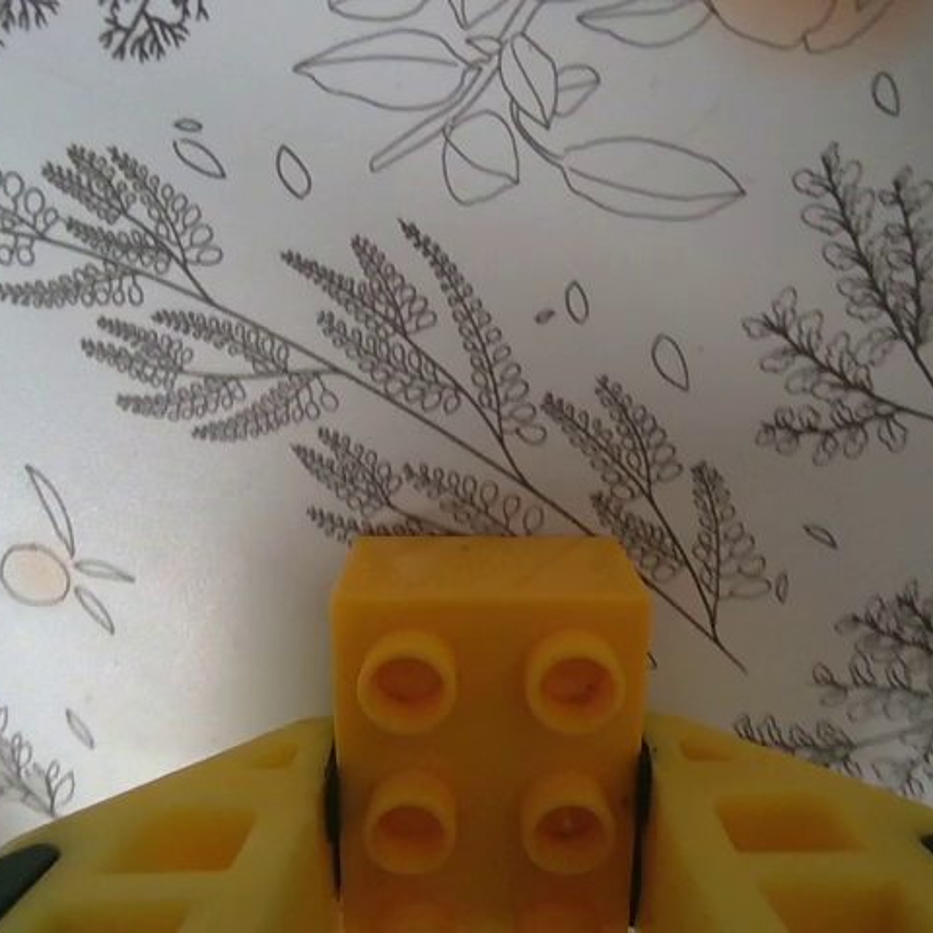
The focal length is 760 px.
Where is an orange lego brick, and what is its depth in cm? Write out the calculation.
Pixel: (490, 656)
Edges: (335, 735), (642, 735)
Apparent size = 642 − 335 = 307 px
Physical size ≈ 3.2 cm
Depth = focal length × physical size / apparent size = 760 × 3.2 / 307 = 7.9 cm
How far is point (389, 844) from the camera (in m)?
0.079
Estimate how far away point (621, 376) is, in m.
0.089
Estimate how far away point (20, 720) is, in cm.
9.8
